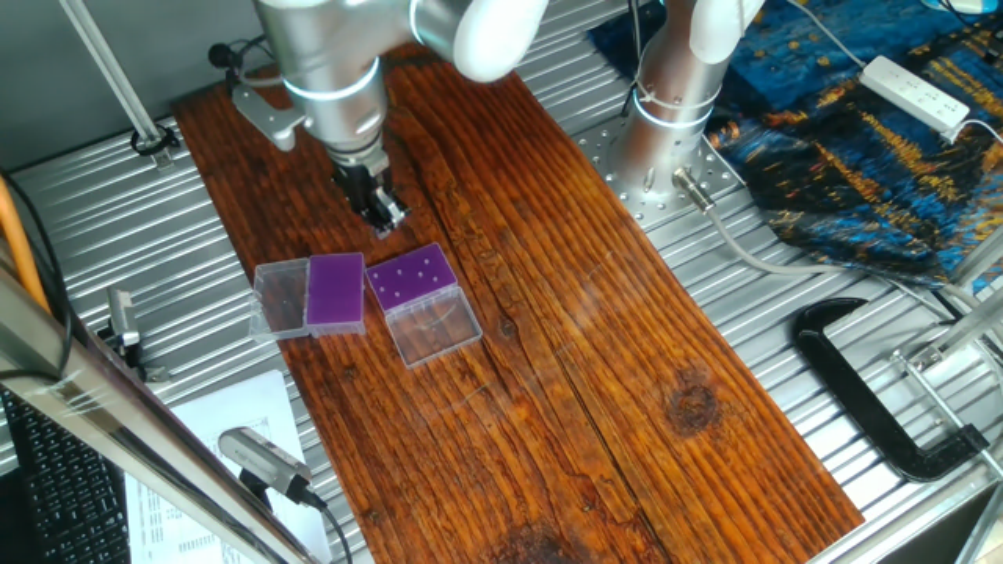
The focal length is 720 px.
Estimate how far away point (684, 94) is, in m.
1.053
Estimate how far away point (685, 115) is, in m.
1.090
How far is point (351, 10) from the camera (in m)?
0.648
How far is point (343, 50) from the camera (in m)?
0.678
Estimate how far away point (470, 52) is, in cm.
65.2
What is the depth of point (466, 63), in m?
0.664
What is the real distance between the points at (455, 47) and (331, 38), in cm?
11.3
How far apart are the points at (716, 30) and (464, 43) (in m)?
0.444
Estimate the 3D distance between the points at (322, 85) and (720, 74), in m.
0.606
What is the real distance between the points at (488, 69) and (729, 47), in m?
0.476
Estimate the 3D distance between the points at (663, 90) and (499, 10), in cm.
48.7
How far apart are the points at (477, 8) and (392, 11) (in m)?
0.087
